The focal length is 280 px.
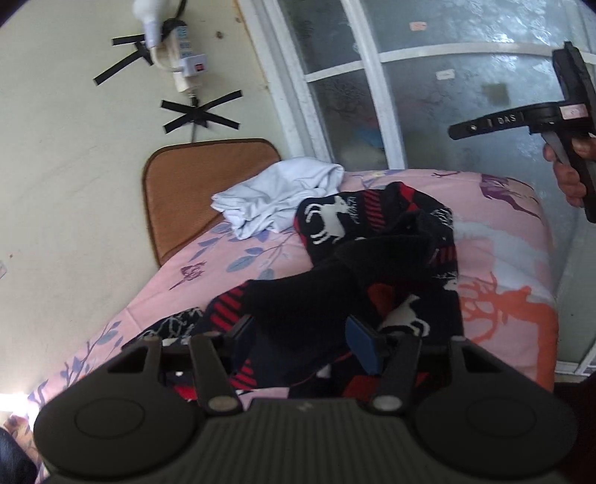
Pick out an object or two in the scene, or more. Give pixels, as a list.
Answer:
- crumpled black-and-red reindeer-patterned knit garment [376,257]

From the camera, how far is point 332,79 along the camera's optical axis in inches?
23.84

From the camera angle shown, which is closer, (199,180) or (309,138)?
(199,180)

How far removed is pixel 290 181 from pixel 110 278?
386 mm

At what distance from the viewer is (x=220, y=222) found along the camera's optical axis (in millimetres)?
565

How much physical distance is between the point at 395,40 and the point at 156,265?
0.686 m

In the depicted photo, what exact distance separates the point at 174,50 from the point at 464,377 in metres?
0.633

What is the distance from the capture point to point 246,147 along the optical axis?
24.50 inches

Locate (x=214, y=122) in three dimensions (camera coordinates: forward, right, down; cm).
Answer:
(55.4, -20.4, -30.1)

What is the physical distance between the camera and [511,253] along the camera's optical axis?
0.257 meters

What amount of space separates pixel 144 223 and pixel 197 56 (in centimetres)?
35.2

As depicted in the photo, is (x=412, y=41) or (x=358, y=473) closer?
(x=358, y=473)

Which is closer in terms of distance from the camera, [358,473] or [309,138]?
[358,473]

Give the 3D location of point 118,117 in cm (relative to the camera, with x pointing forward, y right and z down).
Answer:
(38.1, -34.6, -25.7)

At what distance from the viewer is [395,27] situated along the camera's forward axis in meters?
0.415

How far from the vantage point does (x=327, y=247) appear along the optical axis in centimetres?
33.0

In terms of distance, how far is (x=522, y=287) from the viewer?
216 mm

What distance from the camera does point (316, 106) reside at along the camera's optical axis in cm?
67.8
